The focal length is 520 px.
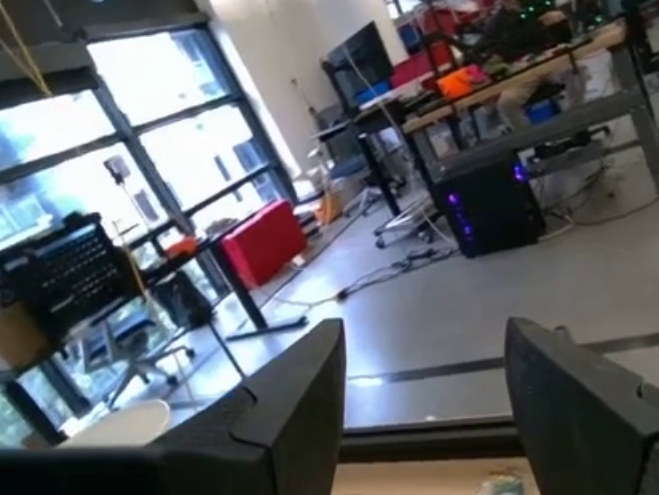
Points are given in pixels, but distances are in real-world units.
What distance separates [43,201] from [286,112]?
2.34 metres

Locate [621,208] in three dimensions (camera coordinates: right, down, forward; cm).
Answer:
(162.7, -21.9, 272.0)

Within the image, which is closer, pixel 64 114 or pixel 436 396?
pixel 436 396

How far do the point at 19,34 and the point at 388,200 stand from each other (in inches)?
117.95

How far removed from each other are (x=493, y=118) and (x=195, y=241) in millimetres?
1962

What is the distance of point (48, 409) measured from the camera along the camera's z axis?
3485 mm

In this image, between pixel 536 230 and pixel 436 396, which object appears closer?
pixel 436 396

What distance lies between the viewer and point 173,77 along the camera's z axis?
509.2 cm

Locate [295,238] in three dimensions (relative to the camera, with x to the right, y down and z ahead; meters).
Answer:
(-0.293, -0.081, 4.866)

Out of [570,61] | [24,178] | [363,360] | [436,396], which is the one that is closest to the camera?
[436,396]

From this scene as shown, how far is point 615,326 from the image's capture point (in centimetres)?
185.7

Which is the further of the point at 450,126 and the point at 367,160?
the point at 367,160

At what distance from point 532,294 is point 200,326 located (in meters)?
2.55

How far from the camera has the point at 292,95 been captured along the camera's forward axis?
540.7 cm

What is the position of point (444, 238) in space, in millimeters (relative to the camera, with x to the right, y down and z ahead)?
(833, -63, 3659)

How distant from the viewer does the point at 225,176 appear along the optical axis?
17.693 feet

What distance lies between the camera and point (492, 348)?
84.22 inches

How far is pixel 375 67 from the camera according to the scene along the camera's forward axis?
3.50 meters

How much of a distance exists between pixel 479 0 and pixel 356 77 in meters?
0.95

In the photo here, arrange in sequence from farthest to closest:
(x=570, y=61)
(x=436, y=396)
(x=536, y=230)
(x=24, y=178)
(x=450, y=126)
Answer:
(x=24, y=178) > (x=450, y=126) > (x=536, y=230) > (x=570, y=61) > (x=436, y=396)

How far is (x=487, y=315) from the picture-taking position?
2413mm

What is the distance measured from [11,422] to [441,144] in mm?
3295

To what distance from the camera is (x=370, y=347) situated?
2722mm
